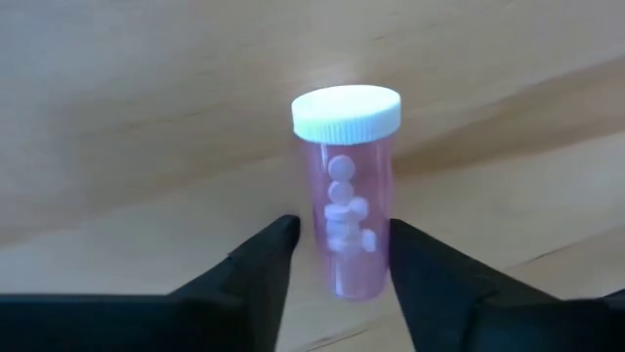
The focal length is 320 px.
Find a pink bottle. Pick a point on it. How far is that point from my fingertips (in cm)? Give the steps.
Where the fingertips would meet: pixel (343, 234), depth ≈ 11.0 cm
Pink bottle: pixel (346, 115), depth ≈ 7.8 cm
Ahead = object depth − fingertip depth = 7.8 − 11.0 = -3.2 cm
Right of the fingertips ≈ -0.2 cm
Down from the fingertips ≈ -3.4 cm
Straight-line distance = √(ahead² + right² + down²) = √((-3.2)² + (-0.2)² + (-3.4)²) = 4.7 cm
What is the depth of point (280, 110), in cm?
9.6
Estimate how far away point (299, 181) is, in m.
0.108
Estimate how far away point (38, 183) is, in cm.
9.6
